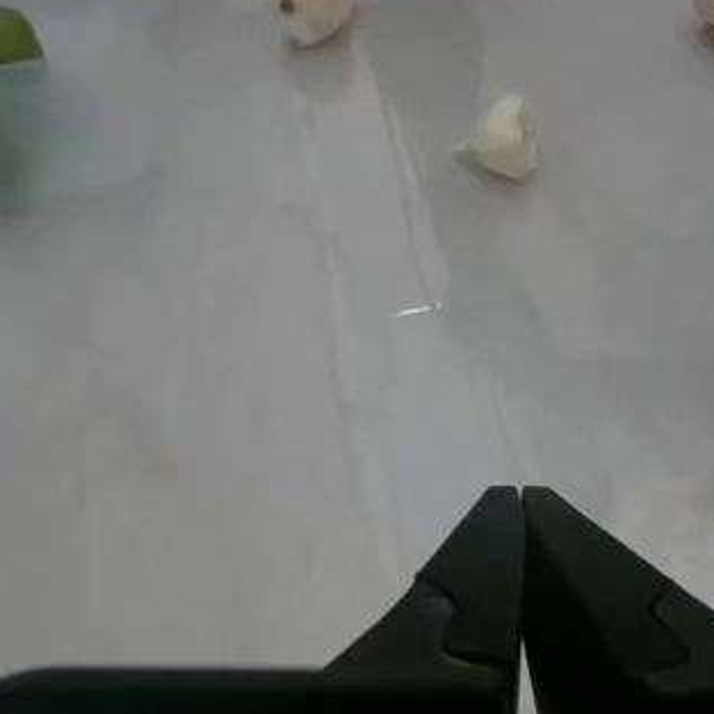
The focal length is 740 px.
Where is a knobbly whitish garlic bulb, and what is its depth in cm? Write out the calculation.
Location: (322, 12)
Endpoints: (279, 7), (354, 7)
Span in pixels = 354 - 279 = 75 px
True span ≈ 4.2 cm
Distance from the camera = focal length * true span / span in pixels = 740 * 4.2 / 75 = 41.4 cm
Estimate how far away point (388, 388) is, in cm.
28.0
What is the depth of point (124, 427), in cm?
27.3
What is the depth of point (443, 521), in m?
0.248
